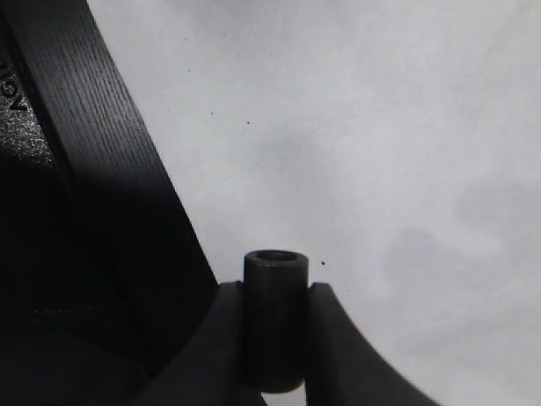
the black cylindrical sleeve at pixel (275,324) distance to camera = 10.6 cm
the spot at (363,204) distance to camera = 27.6 cm
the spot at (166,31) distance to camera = 26.8 cm
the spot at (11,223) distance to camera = 29.4 cm
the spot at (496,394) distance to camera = 28.9 cm
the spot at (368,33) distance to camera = 25.9 cm
